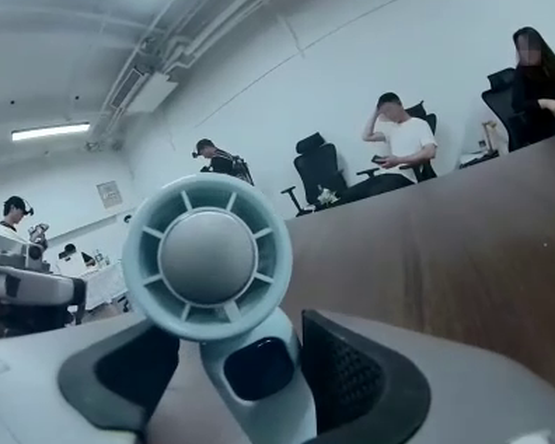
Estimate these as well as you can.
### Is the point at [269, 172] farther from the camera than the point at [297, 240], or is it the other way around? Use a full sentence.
Of the point at [269, 172] and the point at [297, 240], the one farther from the camera is the point at [269, 172].

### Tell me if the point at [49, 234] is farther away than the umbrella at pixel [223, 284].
I don't see the umbrella anywhere in the frame.

